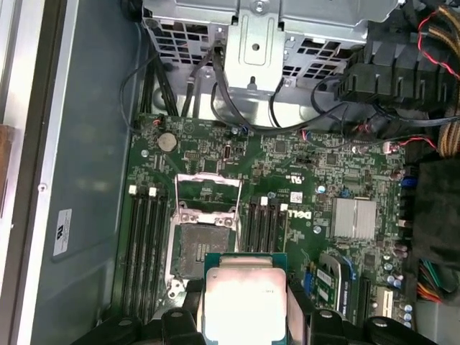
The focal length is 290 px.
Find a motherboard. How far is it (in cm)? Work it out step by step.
Location: (213, 187)
Endpoints: (121, 216), (396, 238)
Span in the image = √((396 - 121)² + (238 - 216)²) = 276 px
Actual span ≈ 30.1 cm
Distance = focal length × actual span / span in the image = 290 × 30.1 / 276 = 31.6 cm
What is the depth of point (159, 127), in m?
0.31
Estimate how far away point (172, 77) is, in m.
0.33
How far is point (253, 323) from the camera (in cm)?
14.7
